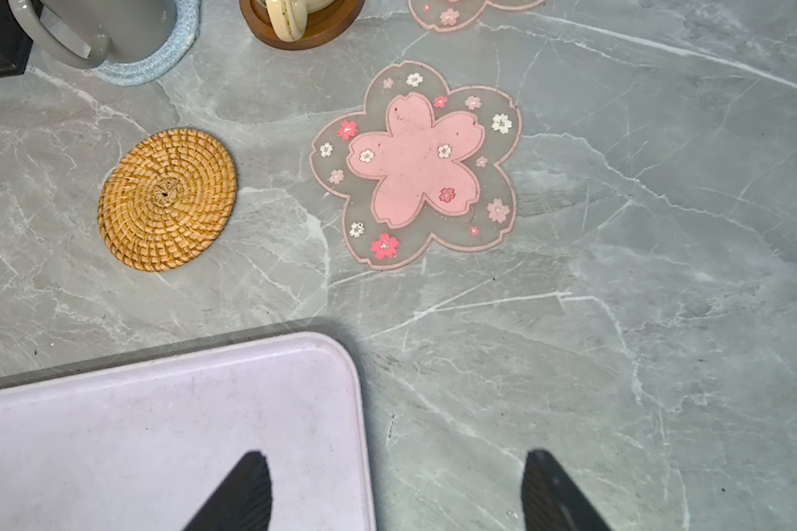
Question: Ignore everything else; how wide is the pink flower coaster at (412, 155)? Report lengths in centimetres.
Answer: 14.5

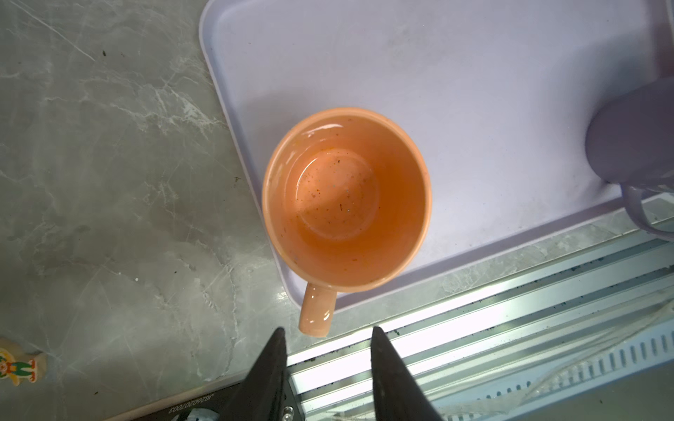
Question: Ignore everything else; how wide is the orange cup? Report lengths in centimetres.
Answer: 8.6

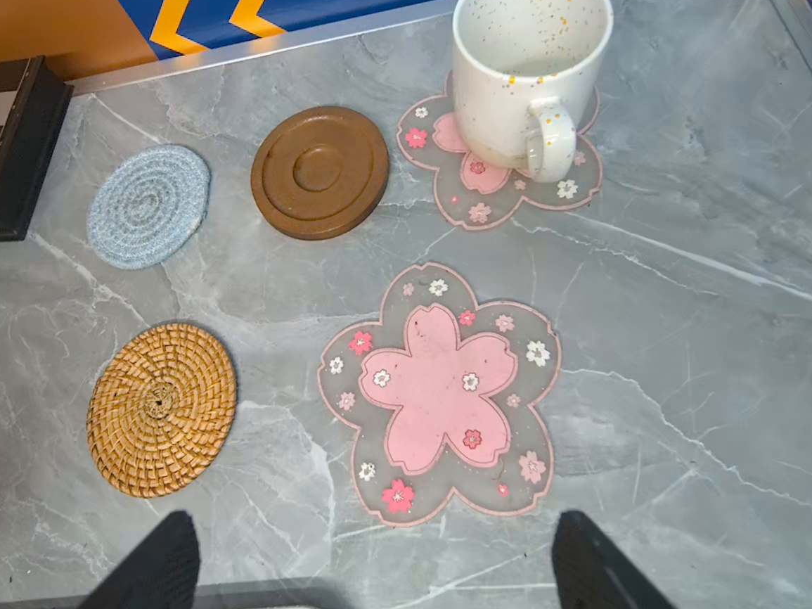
Question: Ignore everything else; how wide is the brown disc at (321, 162)? Report lengths in centimetres.
Answer: 10.9

